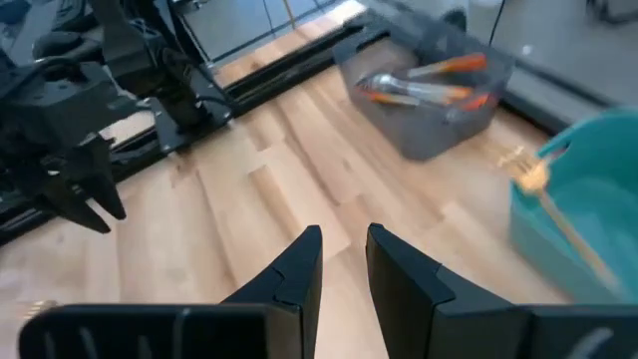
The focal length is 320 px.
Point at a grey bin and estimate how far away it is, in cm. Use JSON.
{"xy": [409, 41], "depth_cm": 49.3}
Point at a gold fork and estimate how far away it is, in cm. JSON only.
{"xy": [525, 168], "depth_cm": 26.3}
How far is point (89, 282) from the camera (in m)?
0.410
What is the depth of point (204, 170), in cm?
48.5
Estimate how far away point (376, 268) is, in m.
0.094
